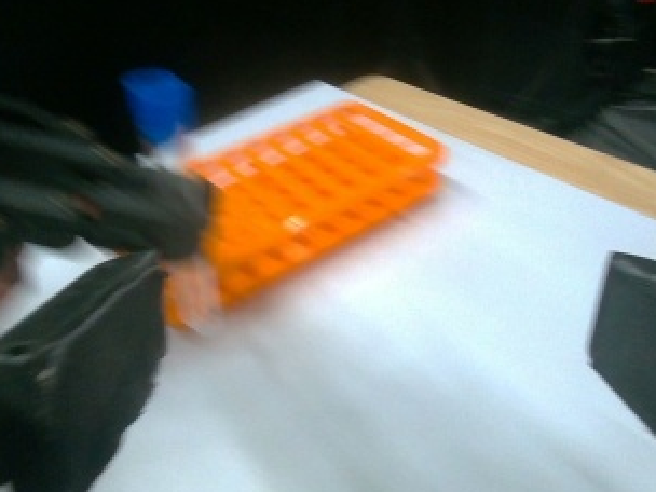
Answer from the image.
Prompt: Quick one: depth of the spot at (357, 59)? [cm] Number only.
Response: 156.4

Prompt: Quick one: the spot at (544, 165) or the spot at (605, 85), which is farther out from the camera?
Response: spot at (605, 85)

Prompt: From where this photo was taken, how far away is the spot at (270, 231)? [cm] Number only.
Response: 30.8

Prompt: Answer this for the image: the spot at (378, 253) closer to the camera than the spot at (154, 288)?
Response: No

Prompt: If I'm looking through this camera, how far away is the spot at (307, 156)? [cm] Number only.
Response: 37.3

